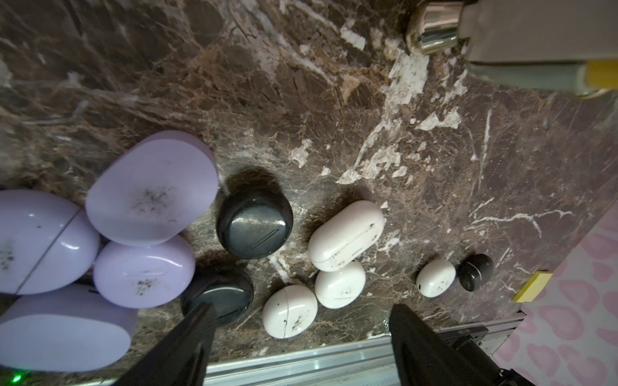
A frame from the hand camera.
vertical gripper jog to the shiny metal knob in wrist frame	11.3 cm up.
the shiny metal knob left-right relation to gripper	Right.
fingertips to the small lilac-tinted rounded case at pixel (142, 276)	9.0 cm.
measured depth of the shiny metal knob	11.8 cm.
